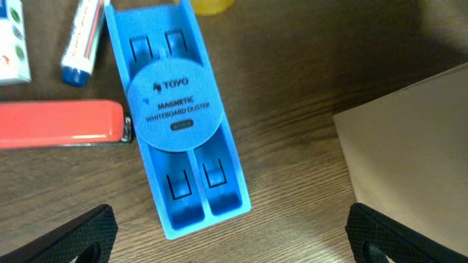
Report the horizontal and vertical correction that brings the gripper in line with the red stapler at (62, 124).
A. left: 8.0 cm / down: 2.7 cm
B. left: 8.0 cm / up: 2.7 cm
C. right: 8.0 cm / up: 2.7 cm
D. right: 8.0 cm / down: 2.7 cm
B

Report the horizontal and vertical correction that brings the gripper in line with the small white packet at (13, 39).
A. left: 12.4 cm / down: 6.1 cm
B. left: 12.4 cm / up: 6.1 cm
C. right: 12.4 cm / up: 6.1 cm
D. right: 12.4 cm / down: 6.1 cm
B

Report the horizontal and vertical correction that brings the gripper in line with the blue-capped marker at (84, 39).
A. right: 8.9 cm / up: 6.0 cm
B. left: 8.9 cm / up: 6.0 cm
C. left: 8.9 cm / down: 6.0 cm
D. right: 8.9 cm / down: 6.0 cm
B

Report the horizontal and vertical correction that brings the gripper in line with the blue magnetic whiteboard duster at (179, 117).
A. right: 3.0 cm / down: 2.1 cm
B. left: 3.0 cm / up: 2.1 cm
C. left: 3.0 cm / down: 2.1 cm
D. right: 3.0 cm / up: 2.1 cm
B

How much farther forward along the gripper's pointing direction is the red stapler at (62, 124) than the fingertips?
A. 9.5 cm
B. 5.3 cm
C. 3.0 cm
C

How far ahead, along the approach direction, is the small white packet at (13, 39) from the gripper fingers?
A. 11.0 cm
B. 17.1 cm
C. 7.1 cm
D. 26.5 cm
C

